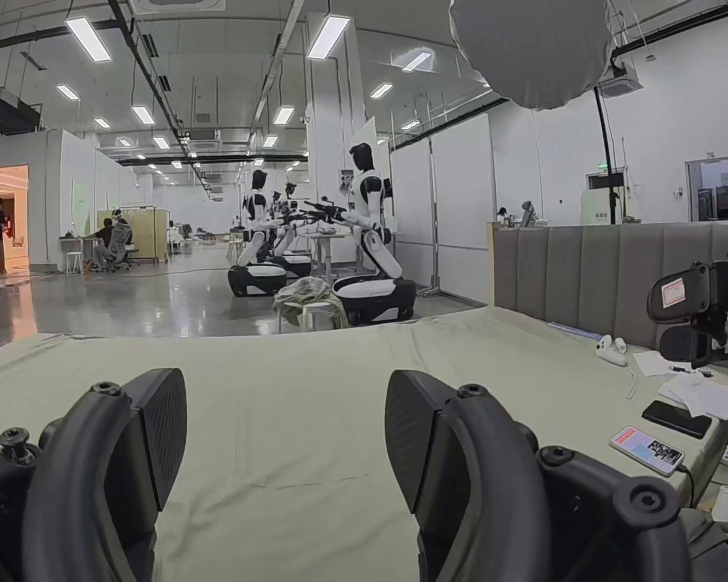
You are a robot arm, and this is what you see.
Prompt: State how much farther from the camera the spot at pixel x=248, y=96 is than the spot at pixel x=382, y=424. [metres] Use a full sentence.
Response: Relative to the spot at pixel x=382, y=424, the spot at pixel x=248, y=96 is further back by 7.08 meters.

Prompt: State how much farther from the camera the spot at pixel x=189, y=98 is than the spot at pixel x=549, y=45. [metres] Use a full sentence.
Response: Relative to the spot at pixel x=549, y=45, the spot at pixel x=189, y=98 is further back by 6.11 meters.

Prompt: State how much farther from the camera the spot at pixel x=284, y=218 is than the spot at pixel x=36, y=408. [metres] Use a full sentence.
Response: Relative to the spot at pixel x=36, y=408, the spot at pixel x=284, y=218 is further back by 3.44 meters.

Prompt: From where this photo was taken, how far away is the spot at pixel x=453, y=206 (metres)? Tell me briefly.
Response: The depth of the spot at pixel x=453, y=206 is 3.47 meters.

